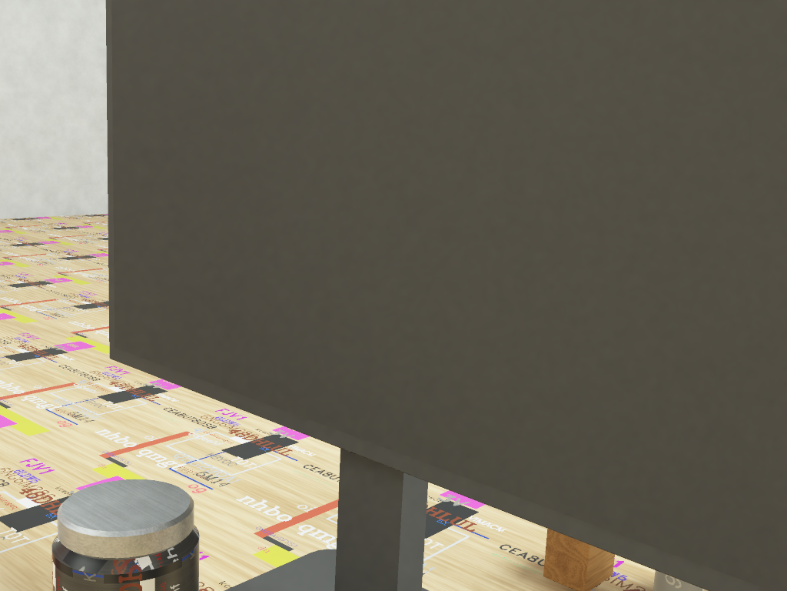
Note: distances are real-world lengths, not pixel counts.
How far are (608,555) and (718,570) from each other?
0.976ft

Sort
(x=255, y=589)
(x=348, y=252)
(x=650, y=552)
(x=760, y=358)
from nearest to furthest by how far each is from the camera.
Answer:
(x=760, y=358), (x=650, y=552), (x=348, y=252), (x=255, y=589)

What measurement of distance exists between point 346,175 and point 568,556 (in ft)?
1.141

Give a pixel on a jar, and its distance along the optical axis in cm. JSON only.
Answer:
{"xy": [127, 539], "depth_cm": 43.6}

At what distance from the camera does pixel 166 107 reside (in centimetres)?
65.7

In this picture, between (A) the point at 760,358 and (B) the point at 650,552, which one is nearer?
(A) the point at 760,358

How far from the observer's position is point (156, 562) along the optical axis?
44.5cm

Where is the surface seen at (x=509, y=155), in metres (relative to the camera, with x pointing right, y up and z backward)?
(0.060, 0.072, -0.463)

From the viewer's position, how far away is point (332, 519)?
78.5cm

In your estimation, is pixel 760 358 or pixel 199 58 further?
pixel 199 58

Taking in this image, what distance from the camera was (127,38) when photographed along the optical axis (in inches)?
26.77

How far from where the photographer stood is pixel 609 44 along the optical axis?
42.0 cm

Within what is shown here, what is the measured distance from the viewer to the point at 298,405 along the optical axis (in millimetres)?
595

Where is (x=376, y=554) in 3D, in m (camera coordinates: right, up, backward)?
(-0.011, -0.166, -0.576)

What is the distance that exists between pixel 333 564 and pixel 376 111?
355mm

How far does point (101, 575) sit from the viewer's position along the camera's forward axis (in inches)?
17.13

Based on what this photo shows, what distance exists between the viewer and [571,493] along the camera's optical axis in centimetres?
46.1

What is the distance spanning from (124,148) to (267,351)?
21.6 cm
